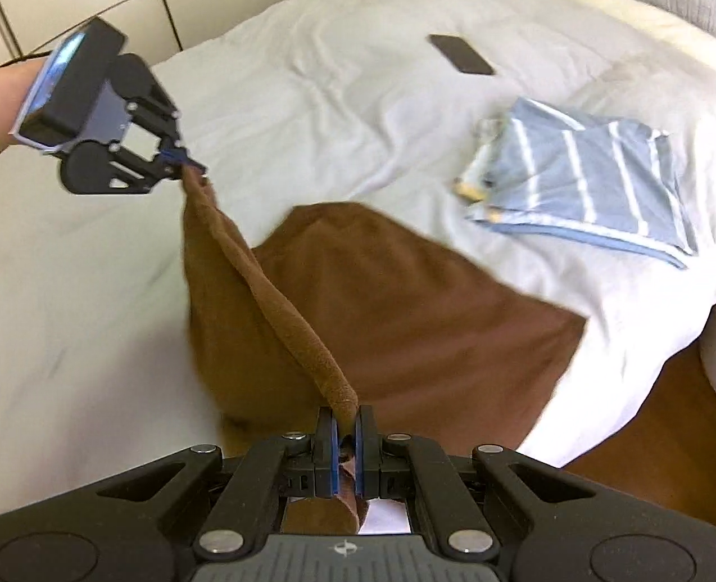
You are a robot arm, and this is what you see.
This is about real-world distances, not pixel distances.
Pixel column 60, row 255 lies at a distance from pixel column 434, row 234 of about 623 mm.
Pixel column 36, row 91 appears at a camera distance of 193 mm.
Depth comparison of pixel column 232, row 491 and pixel column 640, row 342: the farther is pixel column 640, row 342.
The picture puts pixel column 489, row 54 at a depth of 701 mm.
Pixel column 2, row 297 has a depth from the camera of 533 mm.
